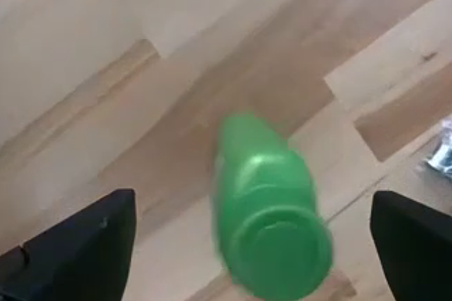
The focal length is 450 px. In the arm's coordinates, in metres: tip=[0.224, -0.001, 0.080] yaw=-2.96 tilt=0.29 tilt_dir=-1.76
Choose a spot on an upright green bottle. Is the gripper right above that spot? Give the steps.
Upright green bottle: at (269, 218)
Going straight down, the gripper lands at: (254, 216)
Offset right in the picture ≈ 0.000 m
Offset up in the picture ≈ 0.004 m
Picture right, in the arm's axes = (cos(yaw), sin(yaw)) = (cos(-2.96), sin(-2.96)) = (-0.984, -0.181)
Picture up, in the arm's axes = (-sin(yaw), cos(yaw)) = (0.181, -0.984)
Move = offset right × picture right + offset up × picture up = 0.000 × (-0.984, -0.181) + 0.004 × (0.181, -0.984) = (0.001, -0.004) m
New position = tip + move = (0.224, -0.001) + (0.001, -0.004) = (0.225, -0.005) m
Distance to move = √(0.001² + (-0.004)²) = 0.004 m
Lined up (within 0.02 m)? 0.004 < 0.02, so yes
